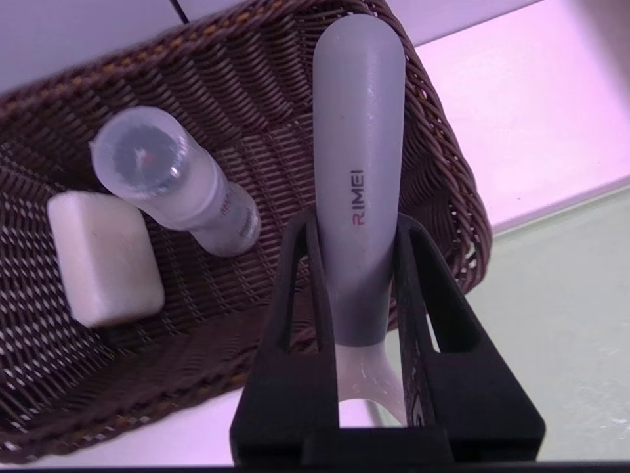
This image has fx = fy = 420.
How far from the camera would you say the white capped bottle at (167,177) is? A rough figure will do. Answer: Approx. 17 centimetres
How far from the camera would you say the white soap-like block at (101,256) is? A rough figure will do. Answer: Approx. 27 centimetres
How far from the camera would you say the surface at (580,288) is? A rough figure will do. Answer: Approx. 30 centimetres
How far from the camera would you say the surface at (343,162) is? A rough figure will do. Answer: Approx. 13 centimetres
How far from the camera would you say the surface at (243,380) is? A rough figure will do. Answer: Approx. 22 centimetres
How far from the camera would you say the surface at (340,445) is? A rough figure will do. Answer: Approx. 7 centimetres
